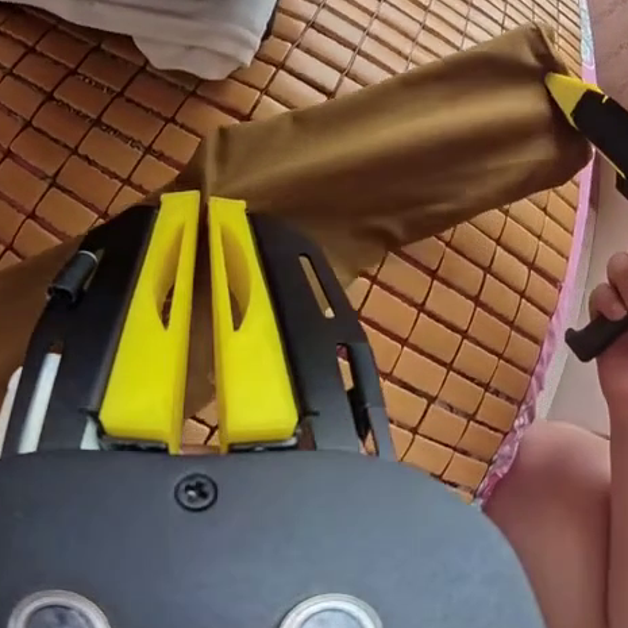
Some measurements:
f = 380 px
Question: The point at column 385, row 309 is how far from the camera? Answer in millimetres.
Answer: 238 millimetres

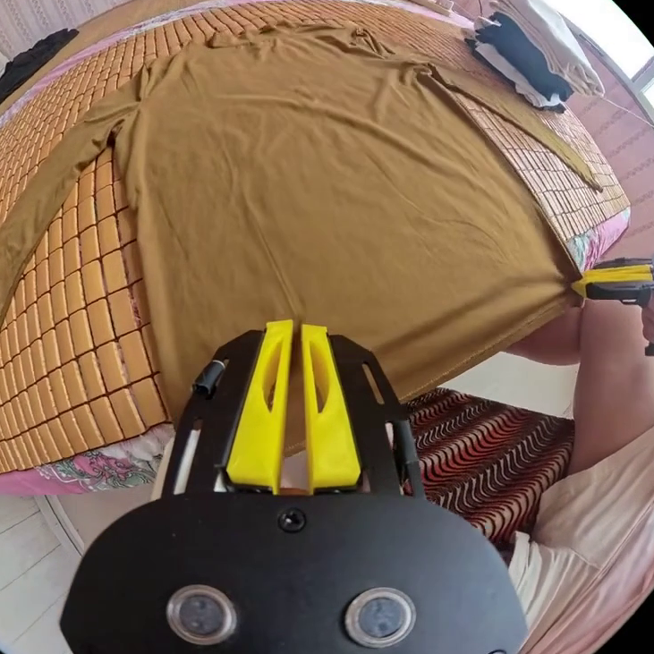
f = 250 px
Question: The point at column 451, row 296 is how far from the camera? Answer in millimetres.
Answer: 203 millimetres

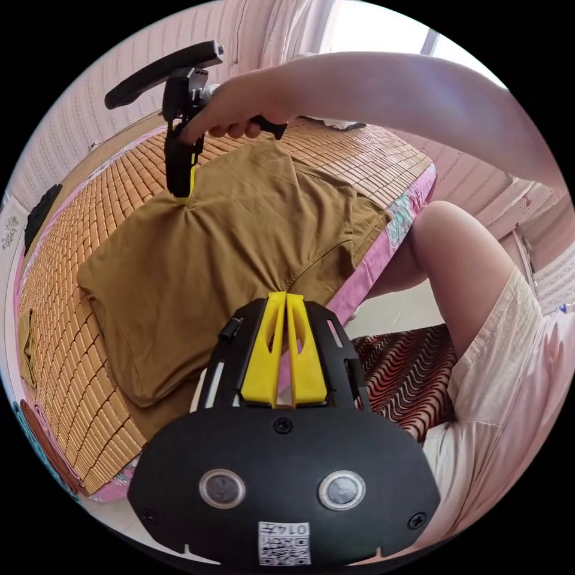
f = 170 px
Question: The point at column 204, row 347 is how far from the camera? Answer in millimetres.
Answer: 151 millimetres

